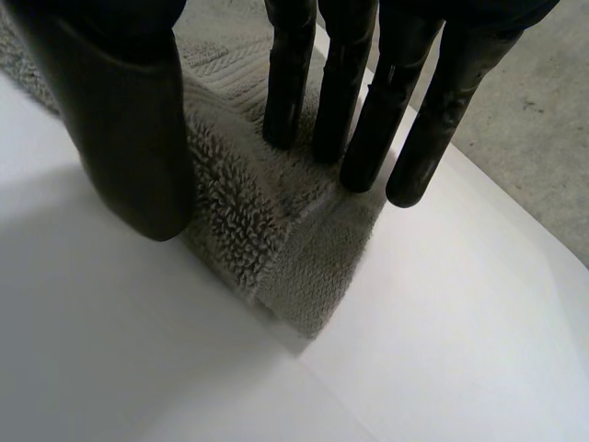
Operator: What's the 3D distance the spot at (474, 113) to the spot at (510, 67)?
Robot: 0.073m
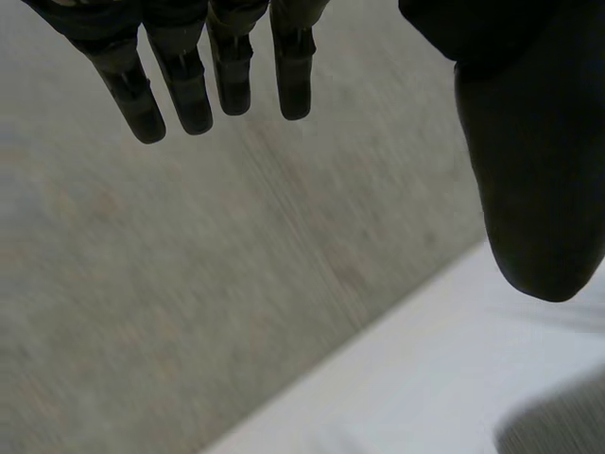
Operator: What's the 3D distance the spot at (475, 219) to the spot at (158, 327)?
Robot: 0.627m
